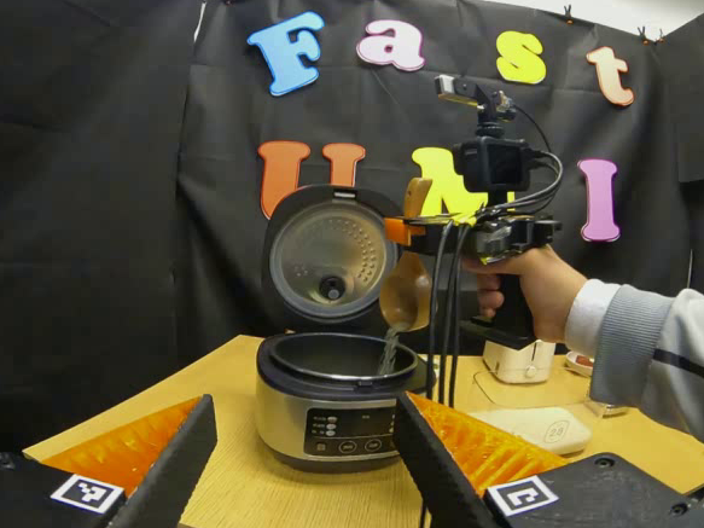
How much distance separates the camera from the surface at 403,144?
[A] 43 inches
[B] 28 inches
A
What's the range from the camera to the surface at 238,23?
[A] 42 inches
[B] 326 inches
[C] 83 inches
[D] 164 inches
A
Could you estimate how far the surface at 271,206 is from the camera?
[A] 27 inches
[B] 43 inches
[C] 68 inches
B
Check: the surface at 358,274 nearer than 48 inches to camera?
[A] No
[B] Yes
B
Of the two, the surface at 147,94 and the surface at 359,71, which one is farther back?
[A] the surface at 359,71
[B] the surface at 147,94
A
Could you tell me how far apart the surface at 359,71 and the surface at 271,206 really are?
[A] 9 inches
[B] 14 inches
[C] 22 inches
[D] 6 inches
C
